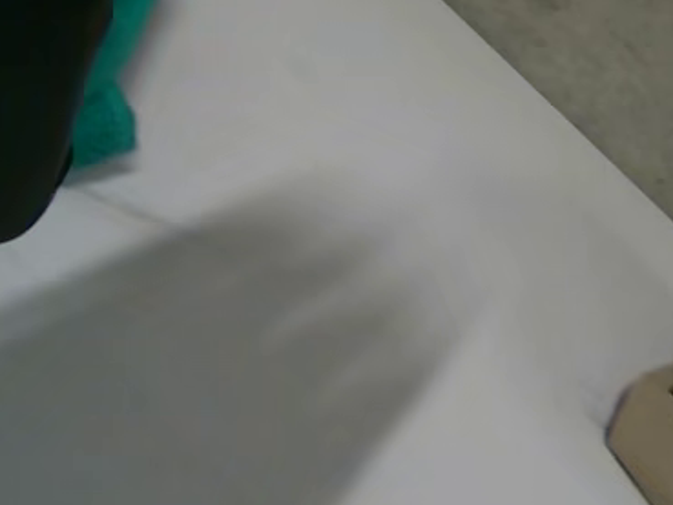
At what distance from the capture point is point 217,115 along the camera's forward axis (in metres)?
0.286

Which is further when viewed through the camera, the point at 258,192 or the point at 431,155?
the point at 431,155

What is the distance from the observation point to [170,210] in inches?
9.25

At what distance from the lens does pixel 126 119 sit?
0.732ft

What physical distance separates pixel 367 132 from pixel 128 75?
0.124m

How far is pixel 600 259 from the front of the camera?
43.0 cm

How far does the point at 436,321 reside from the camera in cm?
27.9

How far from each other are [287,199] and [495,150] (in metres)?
0.215

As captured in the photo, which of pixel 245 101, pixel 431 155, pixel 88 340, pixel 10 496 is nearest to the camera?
pixel 10 496

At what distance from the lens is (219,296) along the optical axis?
0.730 feet

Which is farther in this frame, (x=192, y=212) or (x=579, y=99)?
(x=579, y=99)

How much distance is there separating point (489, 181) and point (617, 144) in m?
0.283

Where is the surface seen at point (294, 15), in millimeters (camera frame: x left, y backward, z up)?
(23, -397, 133)

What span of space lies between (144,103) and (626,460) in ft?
0.754

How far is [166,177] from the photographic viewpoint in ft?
0.802

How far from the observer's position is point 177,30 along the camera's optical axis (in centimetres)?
31.2

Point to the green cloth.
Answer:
[124,30]

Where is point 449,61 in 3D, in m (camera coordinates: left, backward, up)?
(-0.085, -0.527, 0.145)
